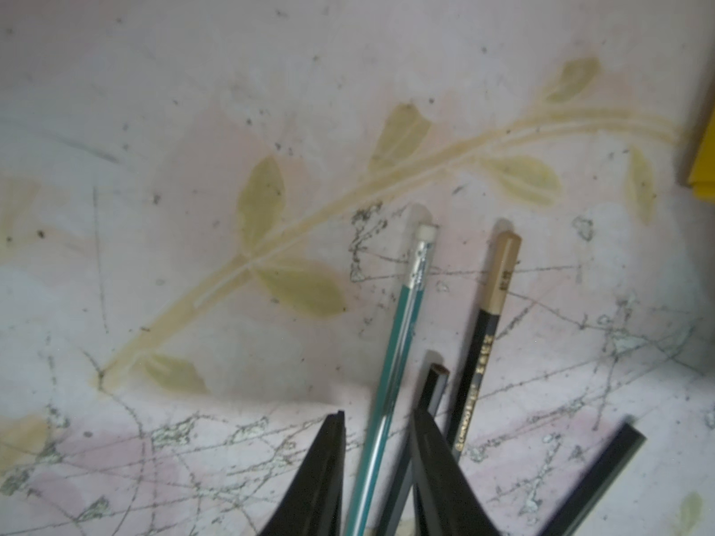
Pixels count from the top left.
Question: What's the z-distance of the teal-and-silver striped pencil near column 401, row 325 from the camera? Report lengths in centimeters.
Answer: 10.3 centimeters

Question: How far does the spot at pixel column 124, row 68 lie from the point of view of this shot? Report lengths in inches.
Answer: 3.2 inches

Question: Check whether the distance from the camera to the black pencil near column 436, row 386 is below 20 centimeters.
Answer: yep

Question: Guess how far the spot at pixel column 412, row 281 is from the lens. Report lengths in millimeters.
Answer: 100 millimeters

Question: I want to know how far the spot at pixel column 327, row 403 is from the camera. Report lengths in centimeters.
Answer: 10.9 centimeters

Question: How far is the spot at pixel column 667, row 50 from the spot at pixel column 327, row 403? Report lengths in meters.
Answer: 0.156 meters

